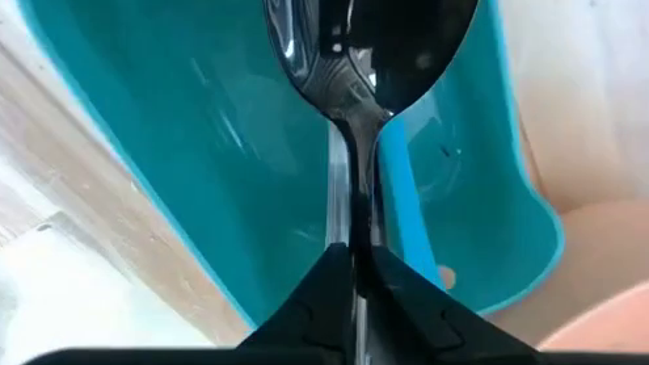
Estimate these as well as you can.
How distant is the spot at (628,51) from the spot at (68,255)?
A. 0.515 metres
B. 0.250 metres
B.
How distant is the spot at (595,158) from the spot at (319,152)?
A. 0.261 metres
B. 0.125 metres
B.
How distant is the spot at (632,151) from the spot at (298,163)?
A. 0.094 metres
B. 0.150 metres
B.
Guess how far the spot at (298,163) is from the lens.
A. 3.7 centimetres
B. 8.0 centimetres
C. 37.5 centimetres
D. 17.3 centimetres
D.
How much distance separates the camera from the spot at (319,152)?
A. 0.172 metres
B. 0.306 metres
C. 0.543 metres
A.
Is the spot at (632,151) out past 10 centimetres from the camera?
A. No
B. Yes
B.
